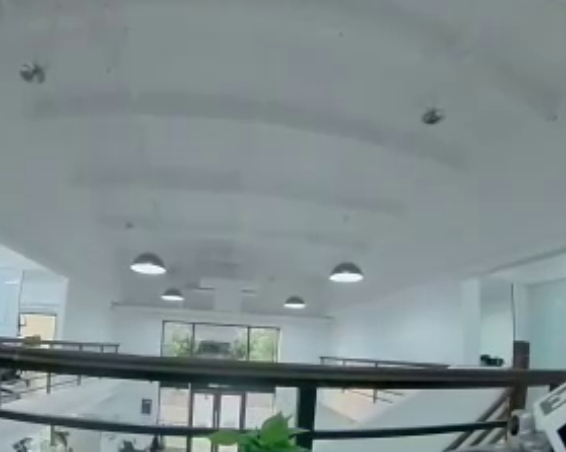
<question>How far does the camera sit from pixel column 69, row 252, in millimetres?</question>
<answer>4630mm</answer>
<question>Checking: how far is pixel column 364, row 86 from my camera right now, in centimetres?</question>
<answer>336.3cm</answer>
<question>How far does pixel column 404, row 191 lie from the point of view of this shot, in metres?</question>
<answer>5.002m</answer>
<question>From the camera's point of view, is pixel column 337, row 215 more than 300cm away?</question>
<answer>yep</answer>
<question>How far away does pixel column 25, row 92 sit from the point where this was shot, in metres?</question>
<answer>2.814m</answer>
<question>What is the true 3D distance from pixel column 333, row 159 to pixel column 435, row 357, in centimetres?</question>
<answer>331.9cm</answer>
